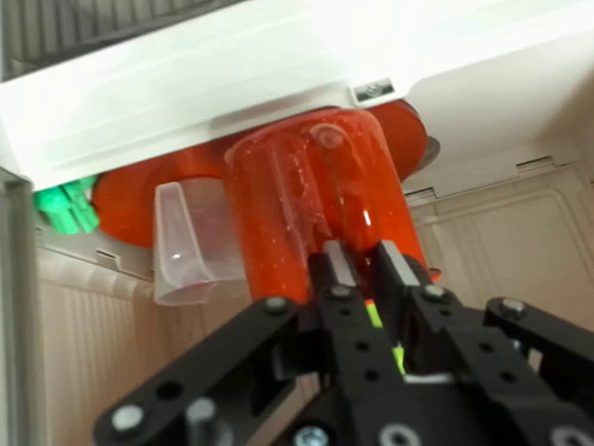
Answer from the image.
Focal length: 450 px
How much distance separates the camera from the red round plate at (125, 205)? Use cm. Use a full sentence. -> The range from the camera to the red round plate at (125, 205) is 31.9 cm.
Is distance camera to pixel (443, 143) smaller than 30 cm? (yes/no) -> no
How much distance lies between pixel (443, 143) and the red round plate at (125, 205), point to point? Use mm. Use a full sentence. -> A straight line from pixel (443, 143) to the red round plate at (125, 205) would be 274 mm long.
